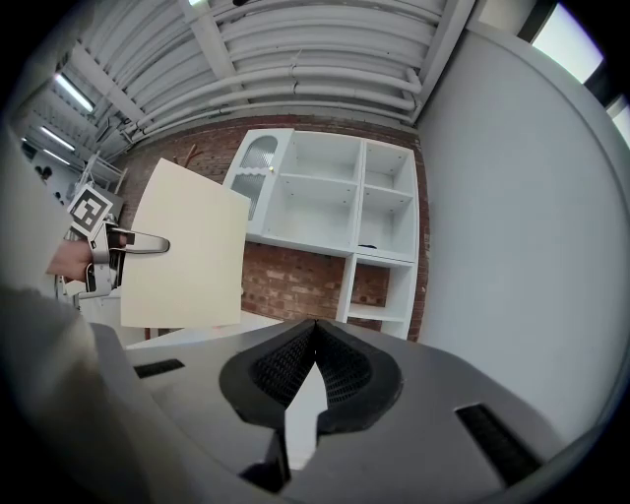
Q1. Which one is less deep in the scene, pixel (340, 205) or pixel (302, 127)?
A1. pixel (340, 205)

Q2. Which one is less deep in the scene, pixel (320, 173) or pixel (391, 275)?
A2. pixel (391, 275)

Q3. Length of the straight line joining pixel (286, 188) and pixel (340, 205)? In metres, please. Roughly is fine. Number only.
A3. 0.33

